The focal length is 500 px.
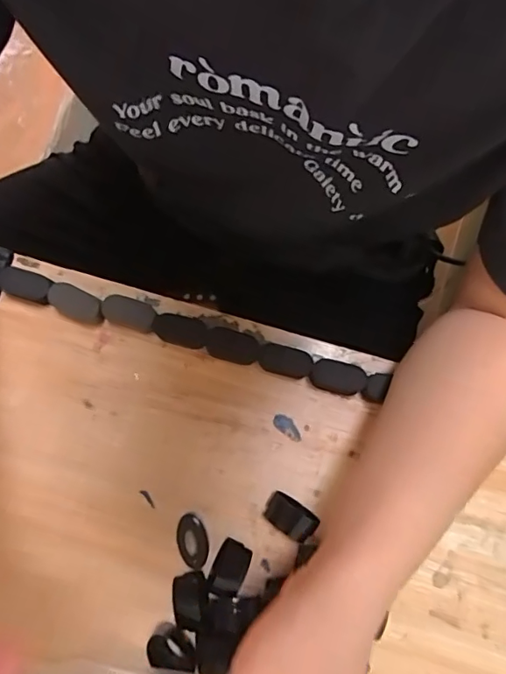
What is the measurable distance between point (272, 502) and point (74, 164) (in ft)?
1.336

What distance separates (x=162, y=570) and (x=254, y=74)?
0.295 metres

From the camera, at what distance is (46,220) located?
0.520m

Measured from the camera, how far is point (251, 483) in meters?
0.337

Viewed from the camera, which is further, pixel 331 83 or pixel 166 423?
pixel 166 423

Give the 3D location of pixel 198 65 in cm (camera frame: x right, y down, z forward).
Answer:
(-2.7, -13.5, 24.9)

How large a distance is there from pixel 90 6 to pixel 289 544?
1.041ft

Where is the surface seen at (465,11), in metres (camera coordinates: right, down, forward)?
(0.075, -0.115, 0.178)

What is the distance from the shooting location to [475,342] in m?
0.298

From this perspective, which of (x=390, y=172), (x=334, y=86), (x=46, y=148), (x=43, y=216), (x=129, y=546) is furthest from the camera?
(x=46, y=148)

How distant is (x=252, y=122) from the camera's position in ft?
0.945

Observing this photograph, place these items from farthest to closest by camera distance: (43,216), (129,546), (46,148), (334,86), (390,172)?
1. (46,148)
2. (43,216)
3. (129,546)
4. (390,172)
5. (334,86)

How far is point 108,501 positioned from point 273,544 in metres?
0.113

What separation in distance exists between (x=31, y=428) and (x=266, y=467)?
161 mm

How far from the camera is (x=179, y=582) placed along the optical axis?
1.037 feet

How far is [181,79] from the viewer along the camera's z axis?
0.264 m

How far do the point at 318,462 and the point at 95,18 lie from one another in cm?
28.3

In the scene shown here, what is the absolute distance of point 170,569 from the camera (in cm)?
32.4

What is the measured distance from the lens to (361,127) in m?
0.241

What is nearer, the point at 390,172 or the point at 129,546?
the point at 390,172

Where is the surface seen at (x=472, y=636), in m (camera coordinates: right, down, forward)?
(0.141, 0.193, 0.322)

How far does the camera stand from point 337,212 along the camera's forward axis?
12.66 inches
